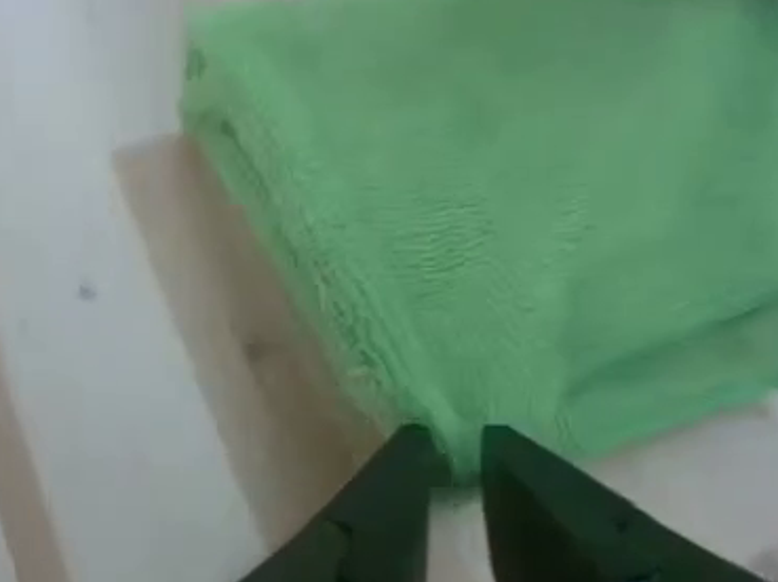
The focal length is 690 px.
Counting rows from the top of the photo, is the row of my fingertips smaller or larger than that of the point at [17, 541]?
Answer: smaller
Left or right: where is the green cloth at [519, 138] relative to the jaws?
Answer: right
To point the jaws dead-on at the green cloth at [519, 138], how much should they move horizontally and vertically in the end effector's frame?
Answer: right 1.7cm and up 4.3cm
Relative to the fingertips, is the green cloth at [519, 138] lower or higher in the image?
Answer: higher
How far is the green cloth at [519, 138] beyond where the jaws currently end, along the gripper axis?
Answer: 5.7cm
